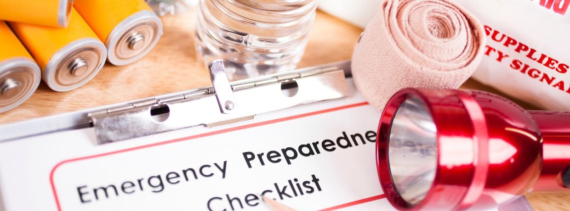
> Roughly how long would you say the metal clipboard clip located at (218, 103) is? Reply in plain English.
Roughly 122 millimetres at its longest.
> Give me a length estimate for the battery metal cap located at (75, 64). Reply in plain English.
It's 32 millimetres long.
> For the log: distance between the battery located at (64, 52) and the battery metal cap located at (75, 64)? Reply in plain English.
The distance is about 12 millimetres.
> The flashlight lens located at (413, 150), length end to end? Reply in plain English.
Best guess, 50 millimetres.
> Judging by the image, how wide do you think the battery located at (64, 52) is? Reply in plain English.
Around 35 millimetres across.
